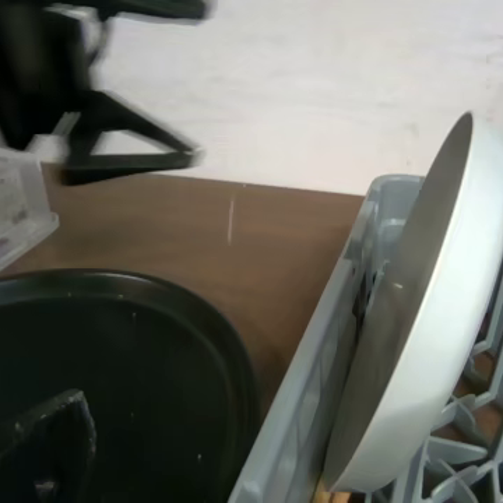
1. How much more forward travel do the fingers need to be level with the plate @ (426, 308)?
50 mm
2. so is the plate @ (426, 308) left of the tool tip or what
nope
